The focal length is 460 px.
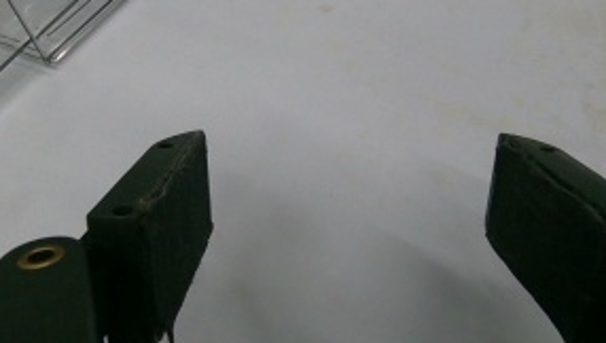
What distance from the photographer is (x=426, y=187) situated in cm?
13.2

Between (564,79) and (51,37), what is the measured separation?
0.587 ft

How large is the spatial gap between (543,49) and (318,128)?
90 millimetres

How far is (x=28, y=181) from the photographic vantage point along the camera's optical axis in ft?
0.436

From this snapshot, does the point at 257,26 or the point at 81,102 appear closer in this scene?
the point at 81,102

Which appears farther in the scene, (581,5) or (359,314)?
(581,5)

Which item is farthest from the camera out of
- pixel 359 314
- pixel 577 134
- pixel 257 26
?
pixel 257 26

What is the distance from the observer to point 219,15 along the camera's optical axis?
17.2 centimetres

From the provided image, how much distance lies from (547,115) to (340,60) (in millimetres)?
71

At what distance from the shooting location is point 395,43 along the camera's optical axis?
0.164 meters

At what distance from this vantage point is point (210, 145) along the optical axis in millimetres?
140

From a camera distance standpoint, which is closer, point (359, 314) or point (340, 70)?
point (359, 314)

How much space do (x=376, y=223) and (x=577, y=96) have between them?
0.086 m

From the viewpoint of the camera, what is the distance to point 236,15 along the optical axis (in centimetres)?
17.2

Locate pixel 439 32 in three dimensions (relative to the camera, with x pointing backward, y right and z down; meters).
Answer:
(-0.168, 0.051, -0.052)

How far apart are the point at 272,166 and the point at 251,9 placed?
73mm

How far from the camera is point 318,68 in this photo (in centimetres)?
15.7

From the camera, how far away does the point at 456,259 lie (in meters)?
0.120

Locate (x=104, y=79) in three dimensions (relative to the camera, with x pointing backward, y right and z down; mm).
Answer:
(-154, -67, -31)

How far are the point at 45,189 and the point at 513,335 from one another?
0.129 metres

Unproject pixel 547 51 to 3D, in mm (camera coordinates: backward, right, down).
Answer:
(-162, 89, -43)

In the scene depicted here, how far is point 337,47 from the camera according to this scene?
163 millimetres

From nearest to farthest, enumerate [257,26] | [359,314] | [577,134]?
[359,314]
[577,134]
[257,26]
